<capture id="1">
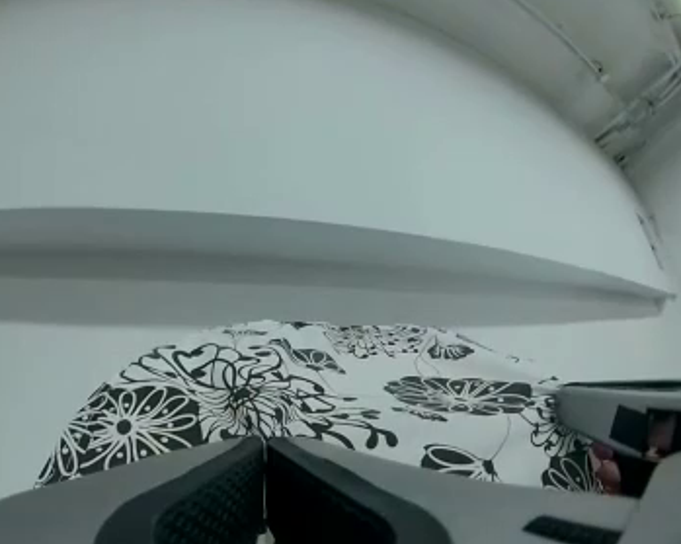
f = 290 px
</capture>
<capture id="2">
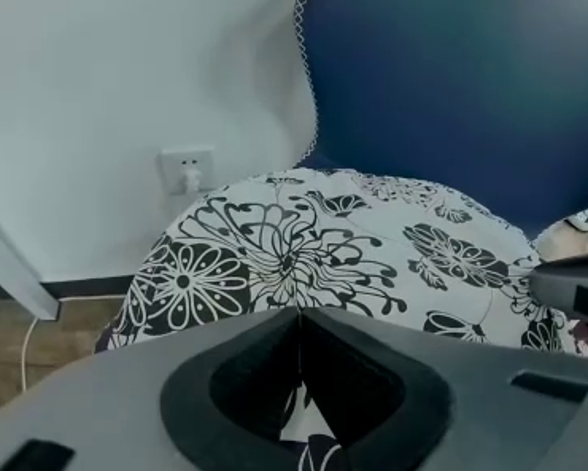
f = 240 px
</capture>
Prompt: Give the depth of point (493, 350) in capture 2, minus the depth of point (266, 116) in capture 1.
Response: -12.6 in

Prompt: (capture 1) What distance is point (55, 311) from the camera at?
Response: 10.8 in

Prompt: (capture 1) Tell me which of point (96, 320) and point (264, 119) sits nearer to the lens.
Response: Point (96, 320)

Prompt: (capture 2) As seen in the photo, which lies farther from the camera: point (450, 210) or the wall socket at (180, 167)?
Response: The wall socket at (180, 167)

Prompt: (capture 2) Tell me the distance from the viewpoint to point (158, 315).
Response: 5.0 in

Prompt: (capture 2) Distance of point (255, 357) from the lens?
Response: 3.2 in

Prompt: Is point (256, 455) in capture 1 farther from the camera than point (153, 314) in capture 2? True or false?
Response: False

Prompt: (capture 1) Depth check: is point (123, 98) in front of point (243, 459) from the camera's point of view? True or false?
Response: False

